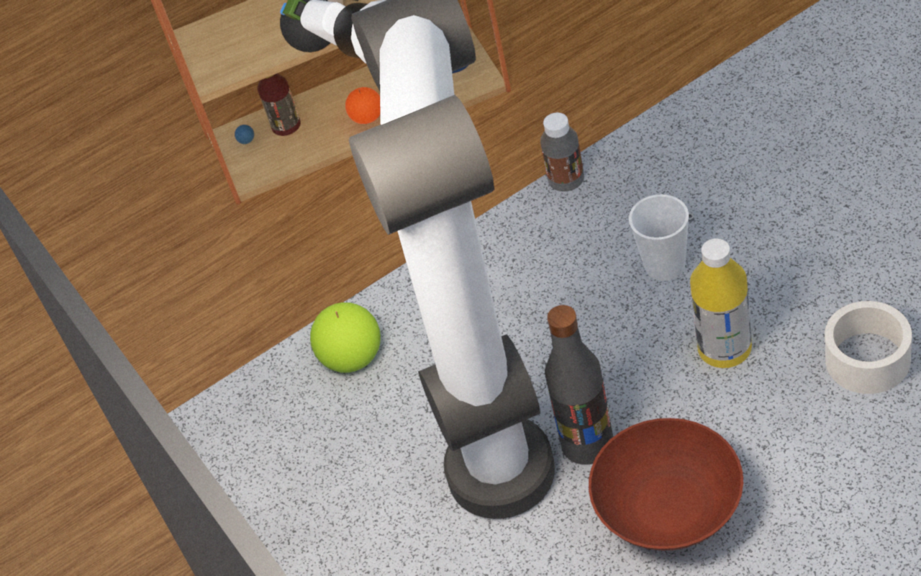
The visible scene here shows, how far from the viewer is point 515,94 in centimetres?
357.9

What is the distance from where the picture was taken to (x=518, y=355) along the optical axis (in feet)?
6.03

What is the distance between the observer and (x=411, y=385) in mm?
2094

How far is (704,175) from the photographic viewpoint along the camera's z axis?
87.56 inches

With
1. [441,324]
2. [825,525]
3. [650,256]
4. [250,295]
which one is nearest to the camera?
[441,324]

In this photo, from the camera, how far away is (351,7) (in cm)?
190.9

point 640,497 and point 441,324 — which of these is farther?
point 640,497

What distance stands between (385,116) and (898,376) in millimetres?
701

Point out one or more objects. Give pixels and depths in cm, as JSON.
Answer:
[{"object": "bottle", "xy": [575, 390], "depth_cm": 187.5}, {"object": "bowl", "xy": [665, 484], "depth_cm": 194.3}]

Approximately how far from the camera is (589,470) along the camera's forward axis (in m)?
1.98

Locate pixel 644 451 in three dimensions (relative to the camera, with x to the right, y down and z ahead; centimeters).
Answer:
(20.2, 18.0, 195.4)

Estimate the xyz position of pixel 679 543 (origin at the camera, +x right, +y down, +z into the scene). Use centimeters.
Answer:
(23.2, 27.0, 188.1)

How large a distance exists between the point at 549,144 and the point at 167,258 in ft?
4.73

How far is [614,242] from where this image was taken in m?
2.18

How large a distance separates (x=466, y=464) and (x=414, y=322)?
0.849 ft

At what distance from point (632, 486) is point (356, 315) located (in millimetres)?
386

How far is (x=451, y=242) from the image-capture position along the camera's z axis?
1606 mm

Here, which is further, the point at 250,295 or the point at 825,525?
the point at 250,295
